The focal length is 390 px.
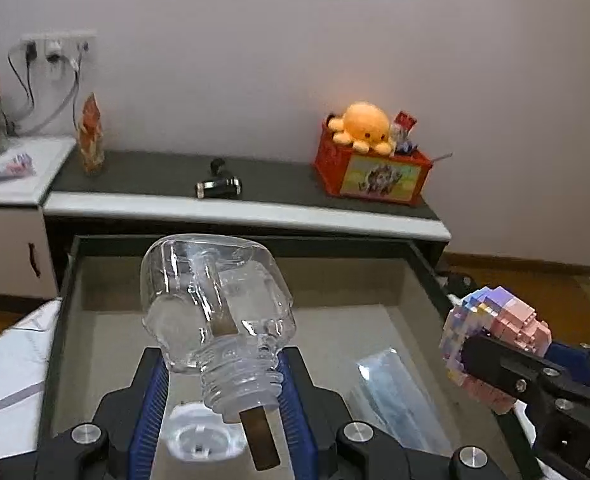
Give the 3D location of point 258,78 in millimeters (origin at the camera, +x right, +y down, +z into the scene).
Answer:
(-96, -491, 1120)

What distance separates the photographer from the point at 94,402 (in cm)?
20.5

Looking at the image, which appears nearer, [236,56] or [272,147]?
[236,56]

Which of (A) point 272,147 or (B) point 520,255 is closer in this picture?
(A) point 272,147

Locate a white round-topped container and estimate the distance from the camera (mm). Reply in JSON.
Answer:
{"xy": [203, 466], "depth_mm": 155}

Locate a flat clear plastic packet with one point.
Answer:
(402, 402)

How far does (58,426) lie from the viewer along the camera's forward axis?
15.8 cm

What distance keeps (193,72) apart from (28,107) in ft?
1.762

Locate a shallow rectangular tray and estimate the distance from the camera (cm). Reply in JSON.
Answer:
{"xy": [354, 329], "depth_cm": 31.5}

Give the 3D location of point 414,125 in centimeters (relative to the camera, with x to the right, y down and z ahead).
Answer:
(44.0, -40.5, 132.4)

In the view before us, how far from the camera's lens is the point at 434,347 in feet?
0.964

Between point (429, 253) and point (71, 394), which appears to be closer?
point (71, 394)

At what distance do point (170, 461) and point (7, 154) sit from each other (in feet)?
3.755

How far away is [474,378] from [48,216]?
983 mm

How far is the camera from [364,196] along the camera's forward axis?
120.2 cm

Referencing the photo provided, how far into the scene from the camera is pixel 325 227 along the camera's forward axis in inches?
40.65

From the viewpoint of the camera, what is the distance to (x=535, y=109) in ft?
4.490

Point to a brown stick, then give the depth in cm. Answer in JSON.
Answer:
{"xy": [263, 444], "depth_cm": 10.0}

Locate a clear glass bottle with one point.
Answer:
[218, 301]

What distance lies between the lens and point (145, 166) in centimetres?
107.8

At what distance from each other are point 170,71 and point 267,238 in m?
0.958

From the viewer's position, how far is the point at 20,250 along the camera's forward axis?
2.822 feet
